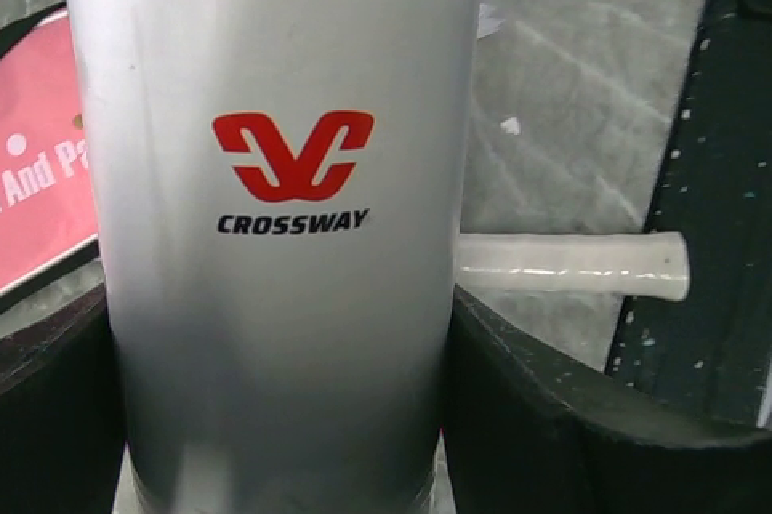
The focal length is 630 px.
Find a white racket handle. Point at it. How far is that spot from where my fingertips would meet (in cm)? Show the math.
Where the fingertips would meet: pixel (291, 291), depth: about 14.9 cm
White racket handle: pixel (627, 265), depth: about 27.4 cm
Forward = object depth - fingertip depth = 27.4 - 14.9 = 12.5 cm
Right of the fingertips: about 14.3 cm
Down from the fingertips: about 0.4 cm
Distance = sqrt(forward^2 + right^2 + down^2) = sqrt(12.5^2 + 14.3^2 + 0.4^2) = 19.0 cm
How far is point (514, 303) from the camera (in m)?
0.305
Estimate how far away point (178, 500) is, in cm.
10.8
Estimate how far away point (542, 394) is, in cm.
8.2
